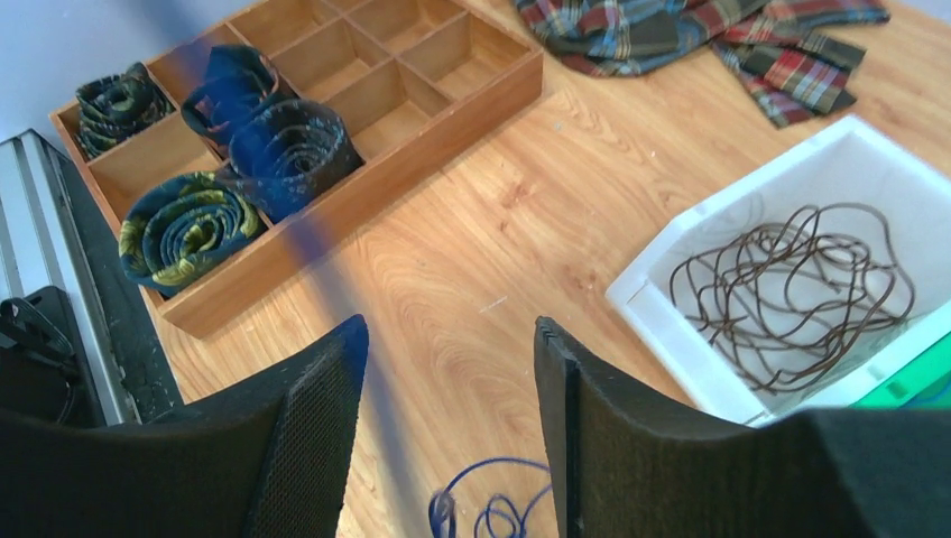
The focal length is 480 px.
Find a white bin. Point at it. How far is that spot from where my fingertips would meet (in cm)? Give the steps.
Where the fingertips would meet: at (451, 330), depth ≈ 14.9 cm
White bin: at (847, 167), depth ≈ 29.7 cm
Ahead = object depth - fingertip depth = 29.7 - 14.9 = 14.8 cm
Right of the fingertips ≈ 24.0 cm
Down from the fingertips ≈ -8.1 cm
Total distance = √(ahead² + right² + down²) = √(14.8² + 24.0² + (-8.1)²) = 29.3 cm
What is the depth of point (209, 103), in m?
0.38
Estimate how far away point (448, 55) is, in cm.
44.5
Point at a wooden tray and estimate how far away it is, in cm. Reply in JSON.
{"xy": [424, 75], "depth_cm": 40.0}
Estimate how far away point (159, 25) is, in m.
0.48
